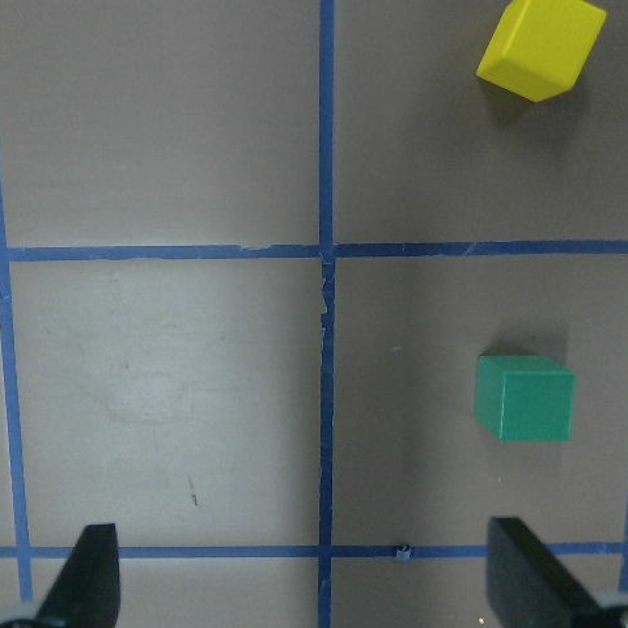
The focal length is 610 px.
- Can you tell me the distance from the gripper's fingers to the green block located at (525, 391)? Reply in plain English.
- Right now, the green block located at (525, 391) is 0.299 m from the gripper tips.
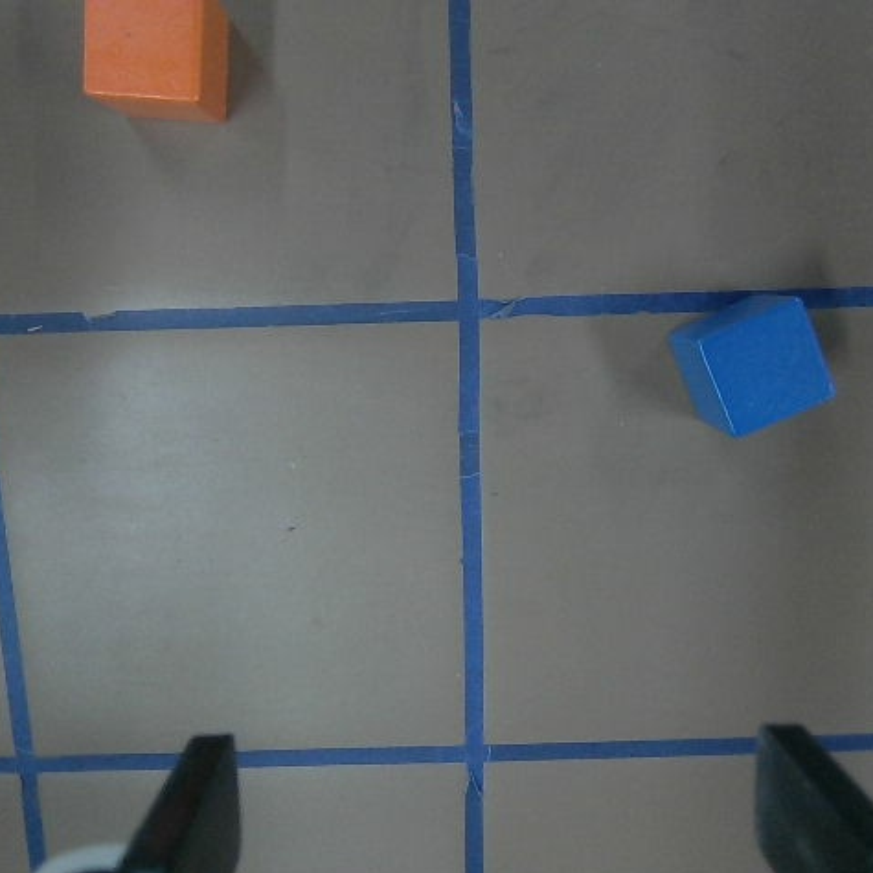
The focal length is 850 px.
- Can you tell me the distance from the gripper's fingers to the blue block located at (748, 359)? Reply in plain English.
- Right now, the blue block located at (748, 359) is 0.268 m from the gripper tips.
